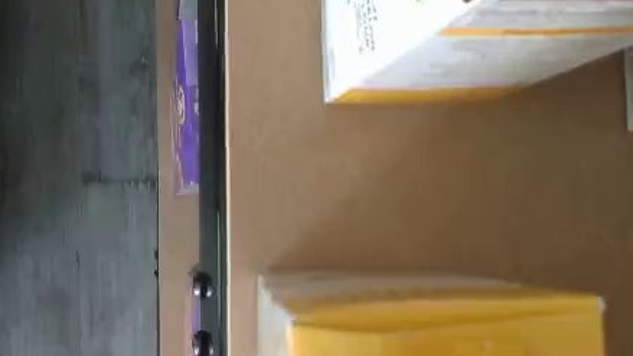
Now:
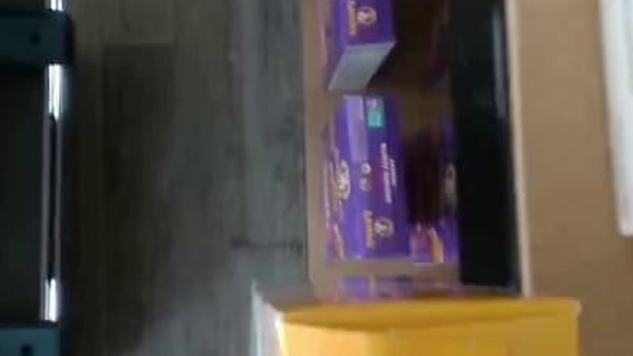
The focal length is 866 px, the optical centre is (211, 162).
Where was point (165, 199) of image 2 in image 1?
[13, 133]
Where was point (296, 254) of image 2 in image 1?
[149, 189]
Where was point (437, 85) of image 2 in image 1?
hidden
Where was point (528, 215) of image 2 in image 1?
[234, 80]
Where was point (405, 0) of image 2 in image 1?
out of view
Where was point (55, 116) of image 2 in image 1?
out of view
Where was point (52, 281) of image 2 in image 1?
out of view
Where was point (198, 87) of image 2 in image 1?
[49, 16]
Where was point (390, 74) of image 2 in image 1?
hidden
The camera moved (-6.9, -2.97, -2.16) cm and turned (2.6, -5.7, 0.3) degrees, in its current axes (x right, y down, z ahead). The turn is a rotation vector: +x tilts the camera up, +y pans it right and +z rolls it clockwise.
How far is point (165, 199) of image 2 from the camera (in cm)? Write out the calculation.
Same point in image 1: (13, 133)
Lens distortion: small
Without the rotation = (13, 133) rotated by (-2.6, 5.7, -0.3) degrees = (102, 173)
Parallax in x = 102 − 165 = -63 px
Pixels from centre = 102 − 211 = -109 px
Depth = (focal length × move right − pixels from centre × move ahead) / parallax = (866 × (-6.9) − (-109) × (-2.16)) / (-63) = (-5975.4 − 235.44) / (-63) = -6210.84 / (-63) = 98.6 cm
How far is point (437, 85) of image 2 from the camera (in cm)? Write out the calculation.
Same point in image 1: hidden, so can't triangulate
Estimated depth ≈ 92.8 cm
